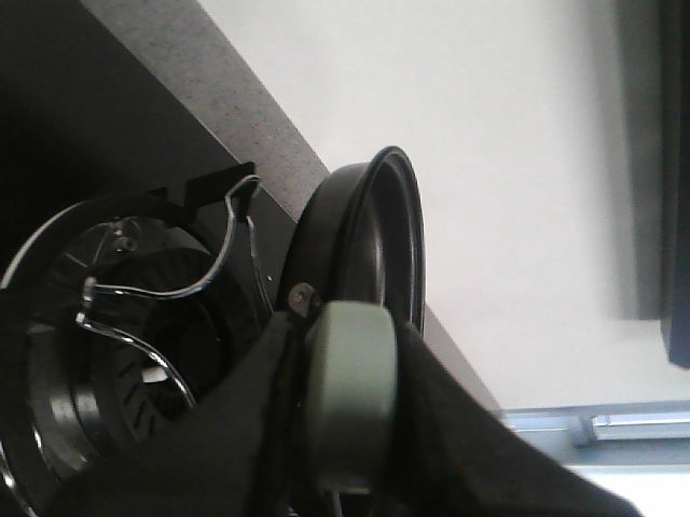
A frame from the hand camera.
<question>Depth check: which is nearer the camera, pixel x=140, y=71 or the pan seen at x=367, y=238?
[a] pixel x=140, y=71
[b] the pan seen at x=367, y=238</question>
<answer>b</answer>
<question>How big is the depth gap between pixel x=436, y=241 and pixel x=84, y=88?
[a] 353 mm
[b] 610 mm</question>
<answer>a</answer>
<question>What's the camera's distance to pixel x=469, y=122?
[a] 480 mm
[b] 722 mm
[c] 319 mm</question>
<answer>a</answer>
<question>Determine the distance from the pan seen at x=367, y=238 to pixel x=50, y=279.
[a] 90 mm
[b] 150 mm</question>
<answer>b</answer>
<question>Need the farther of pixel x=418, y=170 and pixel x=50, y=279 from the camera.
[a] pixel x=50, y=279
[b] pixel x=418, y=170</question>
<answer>b</answer>
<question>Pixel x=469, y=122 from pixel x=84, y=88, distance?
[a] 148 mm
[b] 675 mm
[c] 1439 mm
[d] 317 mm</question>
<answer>d</answer>
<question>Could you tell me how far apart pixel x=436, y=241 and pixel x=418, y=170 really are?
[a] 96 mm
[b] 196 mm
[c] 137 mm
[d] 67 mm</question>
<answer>c</answer>
